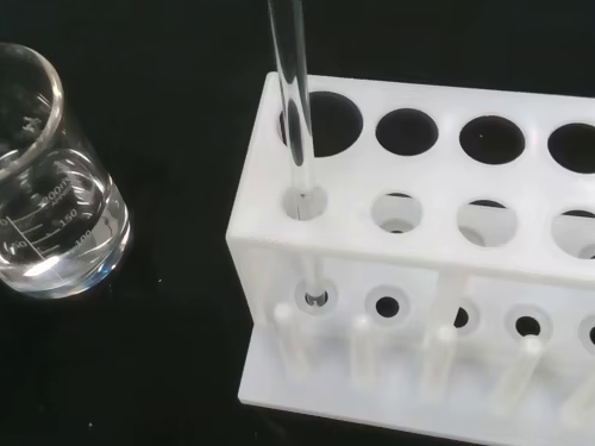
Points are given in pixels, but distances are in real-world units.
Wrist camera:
1. Based on this photo, what's the distance between point x=157, y=150 and point x=67, y=192?
roughly 0.089 meters
2. Estimate how far from the lens point x=478, y=82 is.
roughly 0.368 meters
3. From this vantage point, how far off is point x=126, y=70?
roughly 0.388 meters
4. Which one is less deep in the scene, point x=67, y=192 or point x=231, y=281?
point x=67, y=192
5. how far is point x=126, y=70 from point x=478, y=82 in real life
roughly 0.185 meters
6. distance point x=233, y=88 and point x=231, y=281
roughly 0.110 meters
7. From the camera, how far is point x=157, y=150?
roughly 0.361 meters
